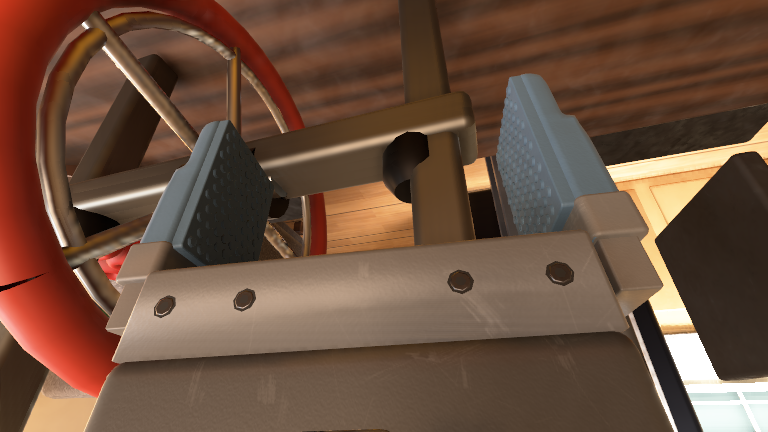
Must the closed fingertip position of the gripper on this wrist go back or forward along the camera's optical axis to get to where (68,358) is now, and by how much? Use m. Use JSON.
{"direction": "forward", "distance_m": 0.019}

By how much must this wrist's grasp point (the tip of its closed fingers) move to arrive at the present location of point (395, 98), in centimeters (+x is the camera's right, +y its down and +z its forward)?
(2.1, -14.2, 36.1)

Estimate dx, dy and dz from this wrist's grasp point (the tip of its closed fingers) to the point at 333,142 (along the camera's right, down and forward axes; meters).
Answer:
(-0.032, -0.024, 0.112)

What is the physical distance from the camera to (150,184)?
27.8 centimetres

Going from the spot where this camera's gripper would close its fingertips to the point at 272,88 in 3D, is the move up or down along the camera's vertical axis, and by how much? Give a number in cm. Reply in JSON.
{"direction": "up", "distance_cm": 10.8}

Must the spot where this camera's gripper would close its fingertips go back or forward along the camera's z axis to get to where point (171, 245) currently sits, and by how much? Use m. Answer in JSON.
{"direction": "back", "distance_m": 0.039}

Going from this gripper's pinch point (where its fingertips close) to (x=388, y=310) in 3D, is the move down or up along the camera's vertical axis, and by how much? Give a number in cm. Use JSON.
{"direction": "down", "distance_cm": 4.6}

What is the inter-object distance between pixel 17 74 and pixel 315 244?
0.936 feet

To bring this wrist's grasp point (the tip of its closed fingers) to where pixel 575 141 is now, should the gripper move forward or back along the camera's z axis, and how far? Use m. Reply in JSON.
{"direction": "back", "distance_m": 0.042}

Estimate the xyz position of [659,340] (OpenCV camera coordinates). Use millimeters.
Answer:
(1150, 520, 1403)

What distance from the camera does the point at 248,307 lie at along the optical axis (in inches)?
2.64

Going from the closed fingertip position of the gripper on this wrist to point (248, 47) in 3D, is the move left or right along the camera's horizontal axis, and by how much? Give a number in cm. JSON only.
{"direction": "left", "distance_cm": 12.4}

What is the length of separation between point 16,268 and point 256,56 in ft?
0.871

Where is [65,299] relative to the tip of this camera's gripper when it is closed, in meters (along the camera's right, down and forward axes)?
(-0.133, 0.065, 0.016)

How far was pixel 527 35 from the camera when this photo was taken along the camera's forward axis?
41.0 centimetres

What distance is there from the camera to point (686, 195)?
5.894 ft

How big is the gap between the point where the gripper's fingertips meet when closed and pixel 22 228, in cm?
14.4

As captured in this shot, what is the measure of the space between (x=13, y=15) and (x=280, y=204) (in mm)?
175

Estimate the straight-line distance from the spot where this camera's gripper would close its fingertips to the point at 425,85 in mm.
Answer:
142

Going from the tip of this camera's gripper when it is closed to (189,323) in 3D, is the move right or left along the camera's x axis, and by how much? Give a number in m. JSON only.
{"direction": "left", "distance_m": 0.035}
